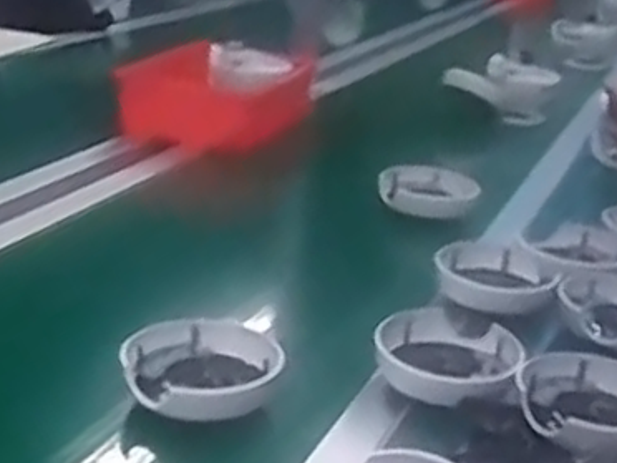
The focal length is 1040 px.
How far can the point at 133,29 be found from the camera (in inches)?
85.88

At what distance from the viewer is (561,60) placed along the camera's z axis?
7.525 ft

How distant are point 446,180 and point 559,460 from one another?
57.4 cm

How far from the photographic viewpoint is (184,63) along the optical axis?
1496 millimetres

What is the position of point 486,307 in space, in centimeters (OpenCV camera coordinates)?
(16.5, 7.1, 95.2)

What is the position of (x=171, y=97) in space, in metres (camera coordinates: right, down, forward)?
(-0.182, -0.179, 1.421)

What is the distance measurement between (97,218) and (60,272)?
0.270 feet

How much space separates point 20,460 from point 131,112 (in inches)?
18.59

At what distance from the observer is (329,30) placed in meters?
2.63

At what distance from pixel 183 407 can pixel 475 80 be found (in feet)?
3.44

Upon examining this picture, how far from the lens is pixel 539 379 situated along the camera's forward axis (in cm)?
80.3

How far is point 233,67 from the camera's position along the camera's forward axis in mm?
1492

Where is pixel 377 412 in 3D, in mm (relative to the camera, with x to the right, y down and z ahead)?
(54, 140, 799)

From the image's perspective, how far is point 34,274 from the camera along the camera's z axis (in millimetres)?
1288

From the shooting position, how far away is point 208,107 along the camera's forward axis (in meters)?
1.38

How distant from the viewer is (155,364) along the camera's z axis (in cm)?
78.5
